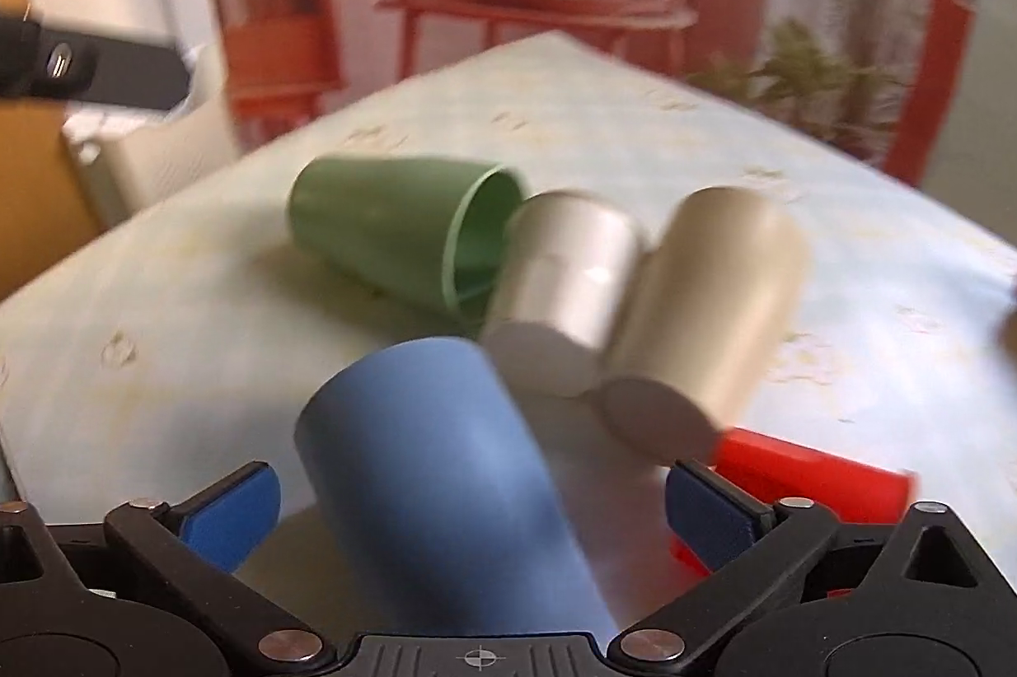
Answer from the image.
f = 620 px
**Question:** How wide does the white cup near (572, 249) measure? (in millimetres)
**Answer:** The white cup near (572, 249): about 48 mm.

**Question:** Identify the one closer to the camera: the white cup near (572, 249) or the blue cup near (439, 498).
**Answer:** The blue cup, by the look of it.

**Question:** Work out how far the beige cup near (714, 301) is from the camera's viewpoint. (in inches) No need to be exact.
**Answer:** The camera is 9 in from the beige cup near (714, 301).

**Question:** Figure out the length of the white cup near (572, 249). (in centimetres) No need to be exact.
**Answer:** It measures roughly 9 cm.

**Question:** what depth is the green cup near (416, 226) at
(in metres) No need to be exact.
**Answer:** It's 0.25 m away.

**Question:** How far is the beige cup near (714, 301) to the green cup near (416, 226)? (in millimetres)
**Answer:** I get 122 mm.

